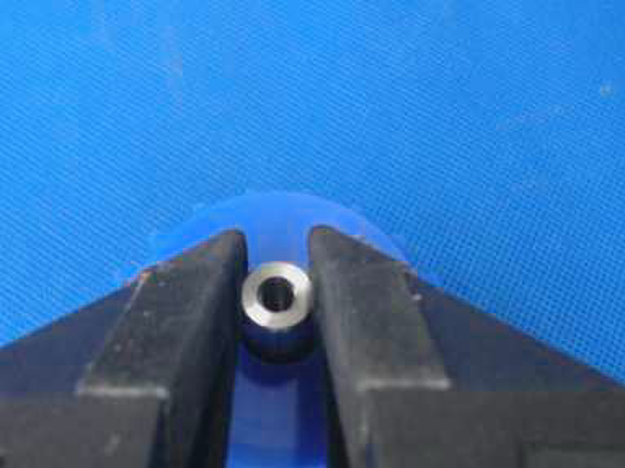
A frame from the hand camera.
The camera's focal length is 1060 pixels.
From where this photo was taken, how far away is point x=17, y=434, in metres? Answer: 0.079 metres
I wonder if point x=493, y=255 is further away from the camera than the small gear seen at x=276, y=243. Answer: yes
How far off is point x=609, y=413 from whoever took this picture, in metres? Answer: 0.084 metres
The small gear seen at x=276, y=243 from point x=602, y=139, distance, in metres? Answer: 0.091 metres
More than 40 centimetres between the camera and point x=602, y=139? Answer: no
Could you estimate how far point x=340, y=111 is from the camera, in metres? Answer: 0.234 metres
